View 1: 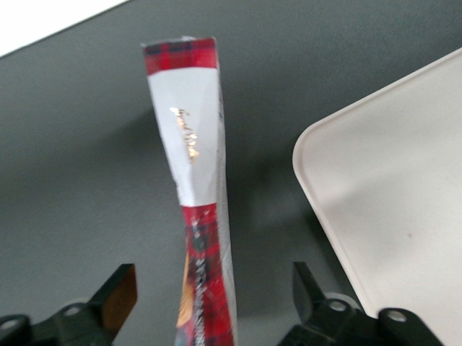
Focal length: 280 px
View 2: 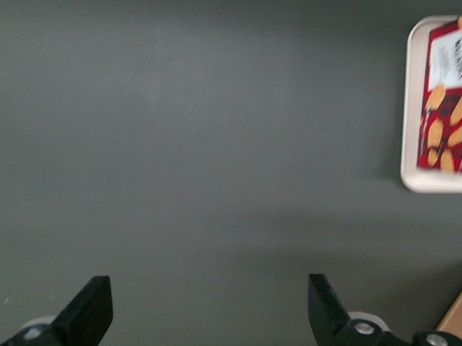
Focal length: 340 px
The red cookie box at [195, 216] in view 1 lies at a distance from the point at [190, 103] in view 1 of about 6 cm.
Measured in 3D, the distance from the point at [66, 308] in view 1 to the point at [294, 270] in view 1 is 10 cm.
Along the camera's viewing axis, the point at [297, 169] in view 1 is 25 cm out.
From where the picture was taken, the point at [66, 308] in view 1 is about 10 cm away.
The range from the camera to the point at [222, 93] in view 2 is 54 cm.
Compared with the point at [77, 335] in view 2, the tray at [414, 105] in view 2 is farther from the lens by 41 cm.
